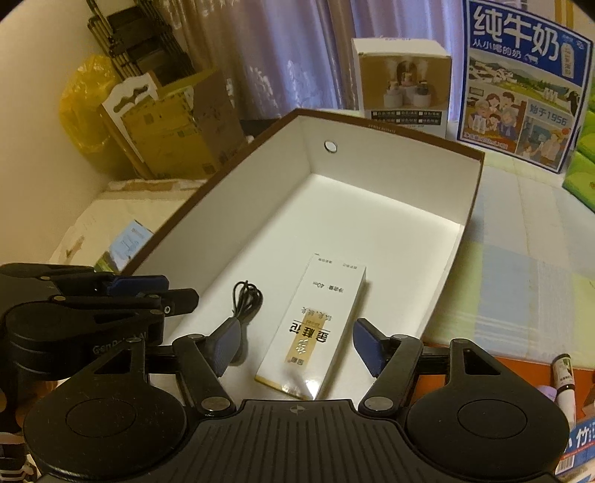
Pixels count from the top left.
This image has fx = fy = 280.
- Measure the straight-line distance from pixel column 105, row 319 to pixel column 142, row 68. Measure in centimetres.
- I get 165.6 cm.
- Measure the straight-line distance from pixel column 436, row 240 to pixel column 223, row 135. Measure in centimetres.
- I get 96.7 cm.
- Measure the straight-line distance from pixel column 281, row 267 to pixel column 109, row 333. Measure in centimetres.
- I get 24.8 cm.
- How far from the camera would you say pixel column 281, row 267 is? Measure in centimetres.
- Roughly 33.7 cm from the viewpoint.
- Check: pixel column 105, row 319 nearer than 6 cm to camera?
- no
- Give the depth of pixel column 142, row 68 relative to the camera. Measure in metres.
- The depth is 1.097 m.
